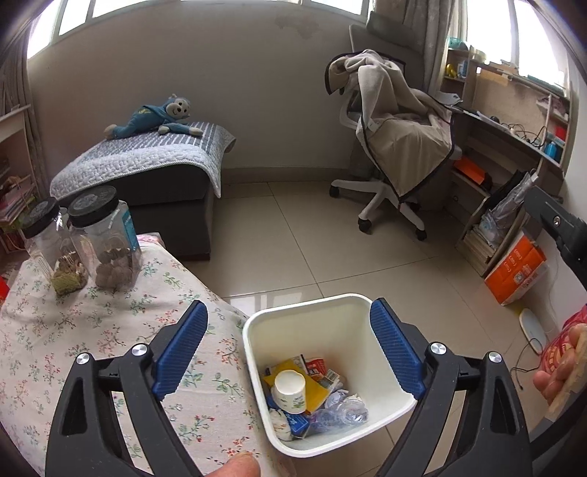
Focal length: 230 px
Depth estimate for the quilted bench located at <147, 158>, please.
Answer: 0.476 m
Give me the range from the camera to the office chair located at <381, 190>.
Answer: 1.061 m
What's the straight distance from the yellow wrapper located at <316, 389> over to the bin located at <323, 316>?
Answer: 0.163 m
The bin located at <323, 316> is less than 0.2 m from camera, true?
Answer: nope
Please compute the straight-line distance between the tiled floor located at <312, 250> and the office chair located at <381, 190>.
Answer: 0.517 m
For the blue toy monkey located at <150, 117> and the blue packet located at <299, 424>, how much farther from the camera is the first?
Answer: 0.298 m
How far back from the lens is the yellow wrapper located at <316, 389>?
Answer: 0.377 m
